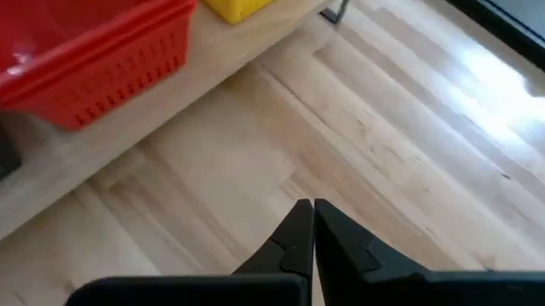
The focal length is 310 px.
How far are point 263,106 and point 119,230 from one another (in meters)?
0.150

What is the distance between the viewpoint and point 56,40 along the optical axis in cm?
21.4

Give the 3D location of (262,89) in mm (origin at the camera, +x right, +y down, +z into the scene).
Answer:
(-9, -58, 281)

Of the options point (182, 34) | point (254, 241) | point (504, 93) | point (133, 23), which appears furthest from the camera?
point (504, 93)

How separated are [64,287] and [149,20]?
0.180m

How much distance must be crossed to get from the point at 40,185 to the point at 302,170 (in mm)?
175

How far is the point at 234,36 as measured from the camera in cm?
24.8

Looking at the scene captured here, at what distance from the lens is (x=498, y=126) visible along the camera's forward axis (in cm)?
28.7

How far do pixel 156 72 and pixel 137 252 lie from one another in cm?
12.6

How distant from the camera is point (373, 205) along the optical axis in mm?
245

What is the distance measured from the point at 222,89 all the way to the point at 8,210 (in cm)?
17.0

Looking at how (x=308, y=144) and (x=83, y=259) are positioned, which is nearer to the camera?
(x=83, y=259)

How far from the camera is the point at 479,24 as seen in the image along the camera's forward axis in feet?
1.115

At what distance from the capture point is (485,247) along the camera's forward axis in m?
0.238

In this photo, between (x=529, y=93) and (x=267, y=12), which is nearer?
(x=267, y=12)

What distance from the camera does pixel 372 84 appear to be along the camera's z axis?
0.294 metres

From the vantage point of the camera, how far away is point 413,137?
0.274 metres

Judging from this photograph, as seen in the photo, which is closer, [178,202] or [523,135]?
[178,202]

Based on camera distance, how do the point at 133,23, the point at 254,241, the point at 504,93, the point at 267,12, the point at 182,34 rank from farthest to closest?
the point at 504,93 > the point at 267,12 > the point at 254,241 > the point at 182,34 > the point at 133,23

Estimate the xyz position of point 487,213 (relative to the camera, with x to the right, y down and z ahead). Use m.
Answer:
(0.183, 0.052, 0.250)

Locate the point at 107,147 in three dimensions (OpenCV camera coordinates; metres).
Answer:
(-0.104, -0.003, 0.198)

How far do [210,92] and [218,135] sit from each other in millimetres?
44

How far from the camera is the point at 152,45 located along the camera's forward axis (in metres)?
0.184
